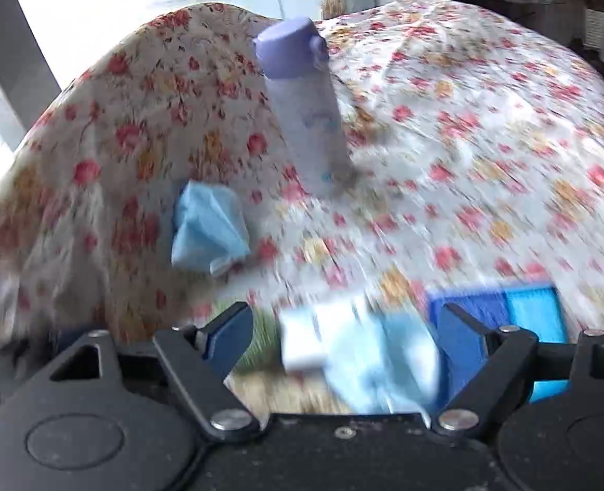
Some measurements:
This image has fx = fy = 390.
(1) Can you see whether the spot at (x=438, y=84) or the spot at (x=55, y=127) is farther from the camera?
Solution: spot at (x=438, y=84)
(2) I'd like the distance from the camera to the spot at (x=17, y=248). Answer in centimeters.
Solution: 25.4
(3) Depth estimate for the spot at (x=155, y=25), please. Answer in centimeters.
Solution: 34.6
(4) Of the spot at (x=294, y=256) and the spot at (x=29, y=219), which has the smaller depth?
Solution: spot at (x=29, y=219)
(5) Is the spot at (x=548, y=62) nearer than 19cm to the camera or not? (yes/no)
Solution: No
(6) Quick check: how far is the spot at (x=55, y=127) from the spot at (x=294, y=256)? Answer in centimeters.
Solution: 25.8
(7) Estimate the real-world distance between the spot at (x=438, y=84) and the spot at (x=155, y=25). Answer in centimeters.
Solution: 35.5
